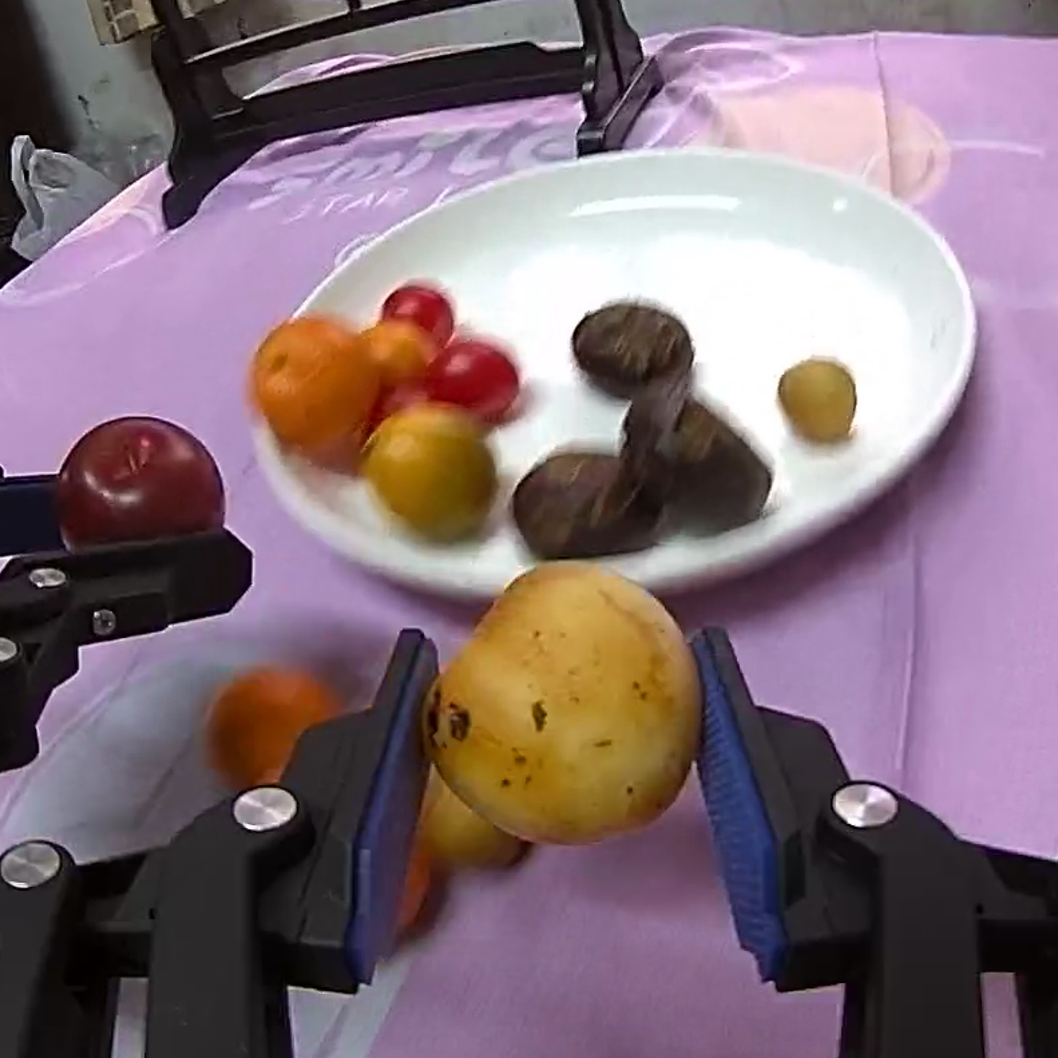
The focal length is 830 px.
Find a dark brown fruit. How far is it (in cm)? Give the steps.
Location: (627, 347)
Edges: (579, 367), (682, 325)
Span in the image = sqrt((682 - 579)^2 + (367 - 325)^2) = 111 px
True span ≈ 3.8 cm
Depth = focal length * true span / span in the image = 830 * 3.8 / 111 = 28.4 cm
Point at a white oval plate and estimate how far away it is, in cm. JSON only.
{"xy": [783, 261], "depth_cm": 32.8}
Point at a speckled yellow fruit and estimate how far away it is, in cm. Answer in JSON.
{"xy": [561, 720], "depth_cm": 9.8}
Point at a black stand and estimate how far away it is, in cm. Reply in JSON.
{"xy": [613, 74], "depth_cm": 47.2}
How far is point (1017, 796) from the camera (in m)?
0.155
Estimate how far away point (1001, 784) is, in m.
0.159
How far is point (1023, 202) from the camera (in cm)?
31.9
